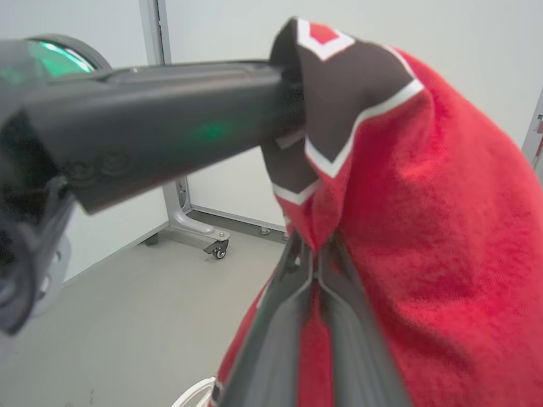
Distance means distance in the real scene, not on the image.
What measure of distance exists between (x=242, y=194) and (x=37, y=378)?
0.661m

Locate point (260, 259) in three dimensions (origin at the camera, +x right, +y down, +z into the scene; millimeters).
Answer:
(-32, 176, 994)

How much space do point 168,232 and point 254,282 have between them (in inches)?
16.03

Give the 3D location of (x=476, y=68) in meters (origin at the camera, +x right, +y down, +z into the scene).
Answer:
(0.436, -0.289, 0.633)

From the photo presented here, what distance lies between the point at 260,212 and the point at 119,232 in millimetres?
405

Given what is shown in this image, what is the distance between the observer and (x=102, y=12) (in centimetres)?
73.5

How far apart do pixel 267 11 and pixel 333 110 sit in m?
0.839

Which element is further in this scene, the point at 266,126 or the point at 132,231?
the point at 132,231

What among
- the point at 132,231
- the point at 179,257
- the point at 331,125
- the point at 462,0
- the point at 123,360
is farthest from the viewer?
the point at 179,257

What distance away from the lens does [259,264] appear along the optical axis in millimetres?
970

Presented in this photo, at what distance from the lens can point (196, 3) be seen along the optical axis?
2.815ft

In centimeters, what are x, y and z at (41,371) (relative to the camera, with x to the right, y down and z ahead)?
(-47.4, 34.6, 67.5)

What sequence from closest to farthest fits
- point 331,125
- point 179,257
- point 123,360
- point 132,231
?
point 331,125, point 123,360, point 132,231, point 179,257

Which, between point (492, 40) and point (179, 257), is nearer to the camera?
point (492, 40)

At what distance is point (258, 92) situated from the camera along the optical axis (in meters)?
0.089

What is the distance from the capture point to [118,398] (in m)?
0.615

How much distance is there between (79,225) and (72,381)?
0.332 m

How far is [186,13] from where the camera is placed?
2.889ft

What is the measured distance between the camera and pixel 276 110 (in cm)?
9.2

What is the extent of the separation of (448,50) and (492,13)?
0.099m

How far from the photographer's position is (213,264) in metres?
0.978

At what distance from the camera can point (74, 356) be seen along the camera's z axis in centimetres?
70.4

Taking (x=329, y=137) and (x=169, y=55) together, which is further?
(x=169, y=55)
